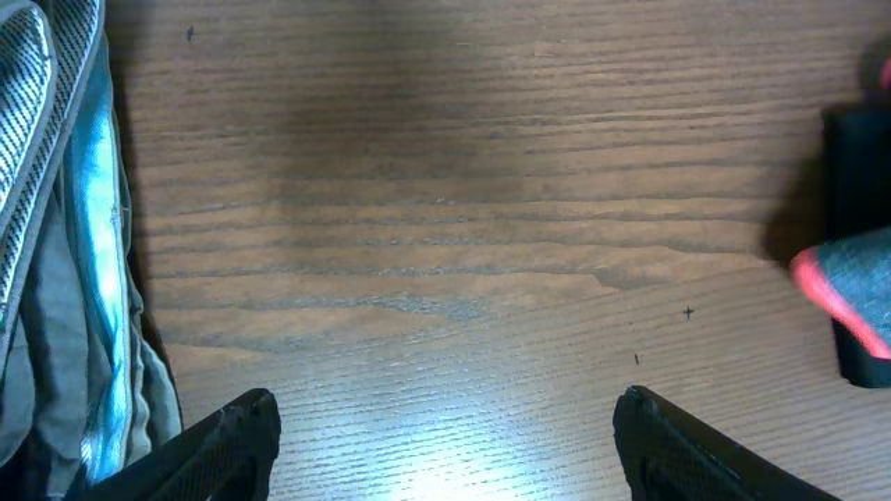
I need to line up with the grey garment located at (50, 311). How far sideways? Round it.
Left by 0.15 m.
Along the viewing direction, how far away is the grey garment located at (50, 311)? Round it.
0.16 m.
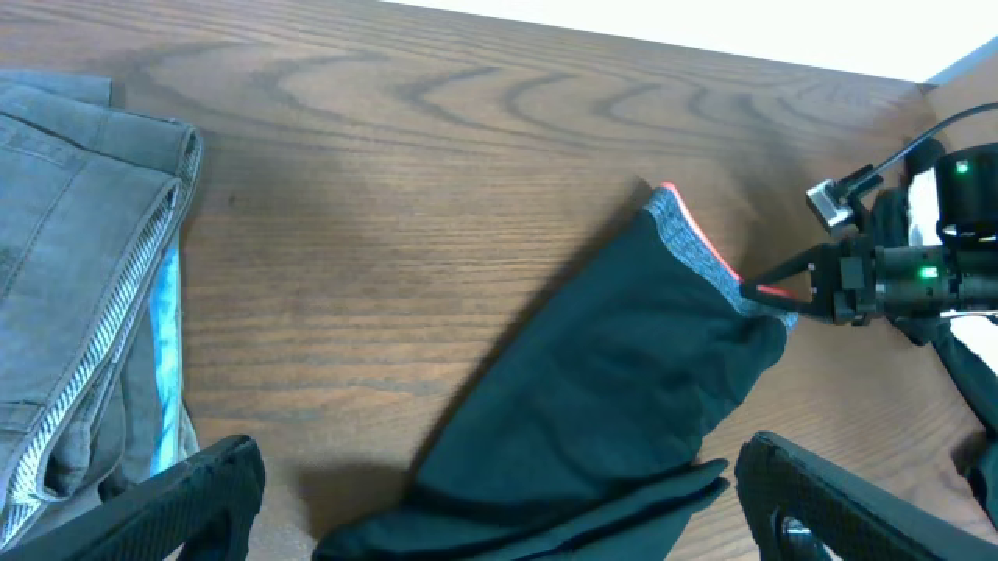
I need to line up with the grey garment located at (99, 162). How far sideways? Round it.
Left by 0.20 m.
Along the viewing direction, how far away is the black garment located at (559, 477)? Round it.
0.35 m.
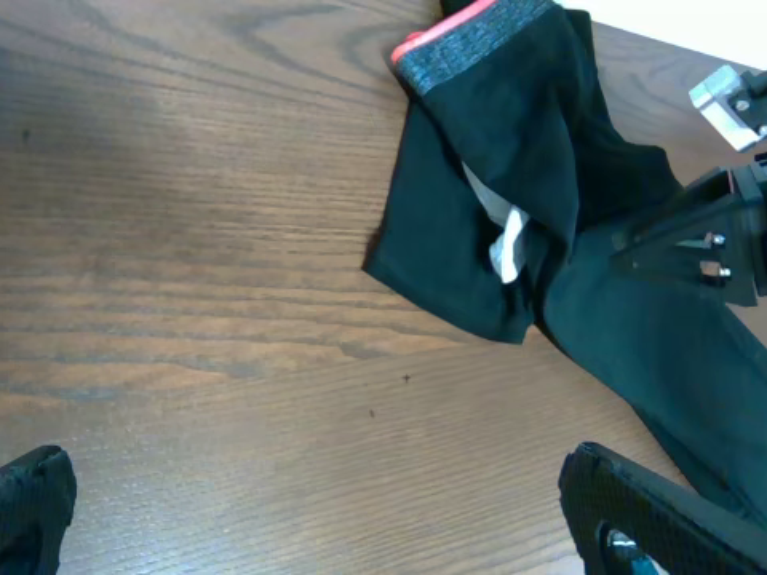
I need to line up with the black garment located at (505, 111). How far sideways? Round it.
Right by 0.16 m.
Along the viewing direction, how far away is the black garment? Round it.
0.44 m.
